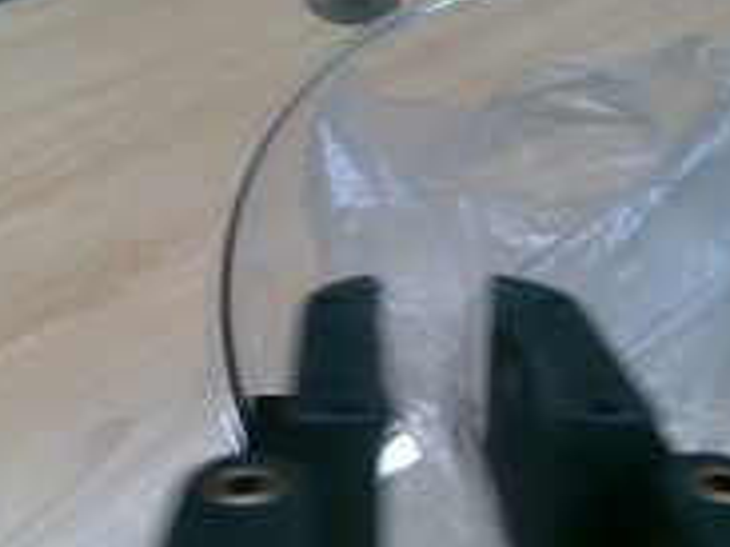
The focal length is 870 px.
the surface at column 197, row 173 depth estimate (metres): 0.358
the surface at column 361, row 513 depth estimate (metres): 0.081
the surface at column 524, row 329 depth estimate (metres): 0.096
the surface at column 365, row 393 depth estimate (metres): 0.086
